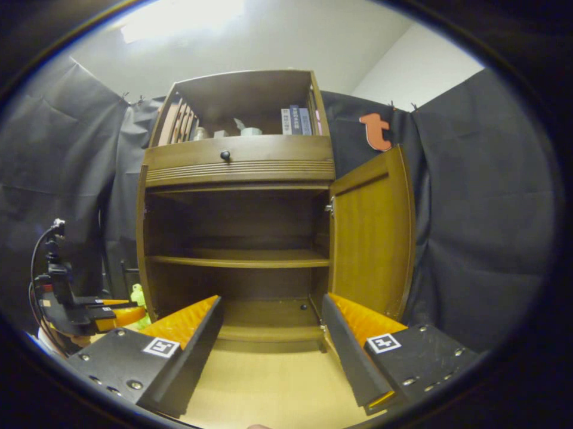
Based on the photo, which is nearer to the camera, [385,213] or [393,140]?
[385,213]

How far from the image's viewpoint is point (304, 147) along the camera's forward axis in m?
0.523

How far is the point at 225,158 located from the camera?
0.473 metres

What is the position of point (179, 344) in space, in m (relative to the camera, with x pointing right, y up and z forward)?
(-0.049, -0.070, 0.060)

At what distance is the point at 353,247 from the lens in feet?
1.312

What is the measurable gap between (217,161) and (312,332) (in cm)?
70.3

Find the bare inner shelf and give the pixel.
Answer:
(239, 258)

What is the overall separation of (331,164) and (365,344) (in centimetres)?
52.6

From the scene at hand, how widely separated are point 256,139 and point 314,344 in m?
0.770

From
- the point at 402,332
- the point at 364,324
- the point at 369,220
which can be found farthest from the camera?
the point at 369,220

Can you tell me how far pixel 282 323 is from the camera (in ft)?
2.055

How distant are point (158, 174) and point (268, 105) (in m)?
0.689

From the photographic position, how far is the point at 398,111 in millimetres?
1038

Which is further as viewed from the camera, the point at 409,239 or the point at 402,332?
the point at 409,239

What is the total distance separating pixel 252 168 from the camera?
0.494 meters

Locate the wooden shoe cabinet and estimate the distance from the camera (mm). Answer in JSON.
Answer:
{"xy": [239, 167], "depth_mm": 488}

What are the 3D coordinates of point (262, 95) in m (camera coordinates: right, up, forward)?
(-0.100, 0.652, 0.746)

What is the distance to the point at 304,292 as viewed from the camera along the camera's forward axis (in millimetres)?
893

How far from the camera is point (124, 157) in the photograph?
67.8 centimetres
